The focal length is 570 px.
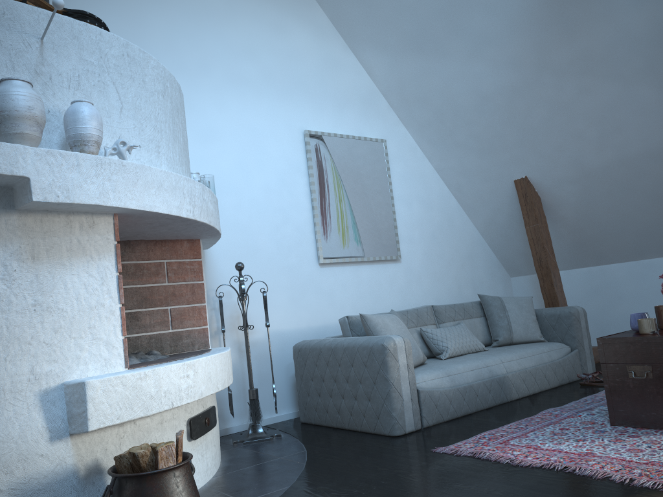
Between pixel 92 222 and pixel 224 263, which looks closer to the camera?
pixel 92 222

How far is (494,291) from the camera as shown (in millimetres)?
6355

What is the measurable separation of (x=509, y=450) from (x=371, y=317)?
1.39 metres

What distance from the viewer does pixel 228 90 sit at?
4.68 meters

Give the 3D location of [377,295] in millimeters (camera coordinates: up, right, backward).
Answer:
(-434, 422, -5306)

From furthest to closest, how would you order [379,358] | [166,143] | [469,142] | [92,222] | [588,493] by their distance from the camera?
1. [469,142]
2. [379,358]
3. [166,143]
4. [92,222]
5. [588,493]

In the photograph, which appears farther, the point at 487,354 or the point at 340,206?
the point at 340,206

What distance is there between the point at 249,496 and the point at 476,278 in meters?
4.08

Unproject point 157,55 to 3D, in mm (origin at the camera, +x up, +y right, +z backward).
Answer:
(1459, -1317, -4350)

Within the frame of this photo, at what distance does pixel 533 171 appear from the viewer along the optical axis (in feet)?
17.7

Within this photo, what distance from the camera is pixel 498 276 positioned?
21.1 ft

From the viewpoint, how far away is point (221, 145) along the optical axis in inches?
180

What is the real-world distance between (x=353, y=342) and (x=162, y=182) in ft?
5.63

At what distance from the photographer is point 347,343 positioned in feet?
12.8

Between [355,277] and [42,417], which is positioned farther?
[355,277]

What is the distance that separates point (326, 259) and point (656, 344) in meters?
2.65

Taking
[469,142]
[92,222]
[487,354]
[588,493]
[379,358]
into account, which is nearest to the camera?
[588,493]

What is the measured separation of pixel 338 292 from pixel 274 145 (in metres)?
1.38

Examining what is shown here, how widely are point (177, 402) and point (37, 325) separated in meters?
0.71

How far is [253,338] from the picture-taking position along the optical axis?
176 inches

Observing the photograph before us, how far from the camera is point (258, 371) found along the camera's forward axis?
445 cm

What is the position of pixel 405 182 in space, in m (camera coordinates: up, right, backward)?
(0.66, 0.74, -5.76)

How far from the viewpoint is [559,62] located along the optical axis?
4.55 meters
